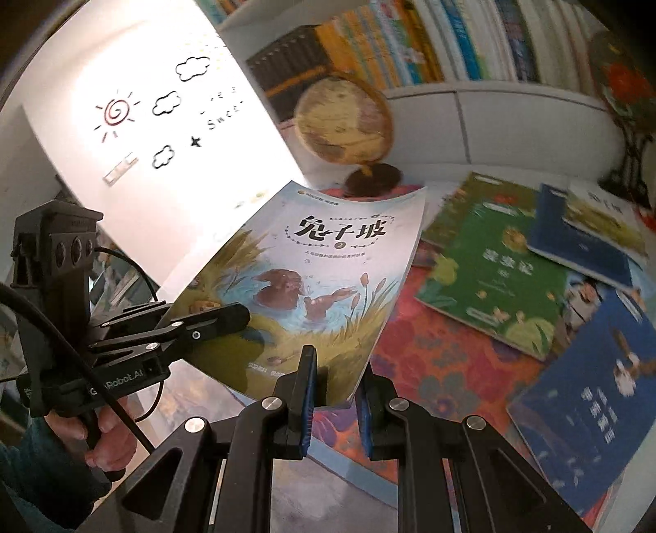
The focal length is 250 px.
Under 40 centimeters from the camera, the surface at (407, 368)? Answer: Yes
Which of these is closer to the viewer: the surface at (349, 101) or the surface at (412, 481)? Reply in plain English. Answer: Of the surface at (349, 101) and the surface at (412, 481), the shallower in depth is the surface at (412, 481).
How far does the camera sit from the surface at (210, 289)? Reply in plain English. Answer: From the viewpoint of this photo, the surface at (210, 289) is 16.9 centimeters away.
